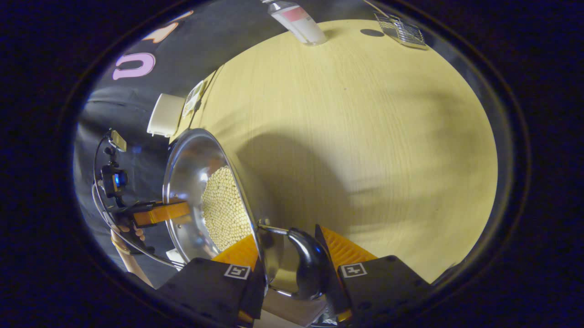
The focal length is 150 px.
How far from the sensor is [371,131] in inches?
6.38

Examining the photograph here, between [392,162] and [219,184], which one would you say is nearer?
[392,162]

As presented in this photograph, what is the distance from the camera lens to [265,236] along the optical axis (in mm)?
105

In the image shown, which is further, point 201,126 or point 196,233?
point 201,126

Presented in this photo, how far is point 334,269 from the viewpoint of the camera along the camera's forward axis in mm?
67

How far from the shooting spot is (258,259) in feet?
0.278

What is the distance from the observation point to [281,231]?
0.101 metres

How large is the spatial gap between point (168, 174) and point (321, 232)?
0.310m

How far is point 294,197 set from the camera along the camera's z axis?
0.210m

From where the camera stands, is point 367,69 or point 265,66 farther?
point 265,66

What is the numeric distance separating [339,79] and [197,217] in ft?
1.329

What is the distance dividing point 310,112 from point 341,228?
0.637ft

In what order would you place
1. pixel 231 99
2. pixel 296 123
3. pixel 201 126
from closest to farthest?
pixel 296 123 < pixel 231 99 < pixel 201 126

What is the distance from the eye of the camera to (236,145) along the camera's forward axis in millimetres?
283

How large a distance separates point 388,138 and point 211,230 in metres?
0.351

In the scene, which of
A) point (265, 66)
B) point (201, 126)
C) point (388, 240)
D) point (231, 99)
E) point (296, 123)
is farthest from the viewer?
point (201, 126)

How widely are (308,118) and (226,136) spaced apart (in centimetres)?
20.1

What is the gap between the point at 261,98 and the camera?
10.16 inches

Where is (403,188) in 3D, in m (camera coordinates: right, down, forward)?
(0.136, 0.029, 0.139)

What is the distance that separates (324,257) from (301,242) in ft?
0.067

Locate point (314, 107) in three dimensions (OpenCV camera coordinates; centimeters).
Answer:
(3.4, -10.4, 20.3)

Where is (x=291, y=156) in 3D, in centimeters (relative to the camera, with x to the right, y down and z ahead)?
(0.0, -1.9, 21.7)

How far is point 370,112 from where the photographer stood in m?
0.162
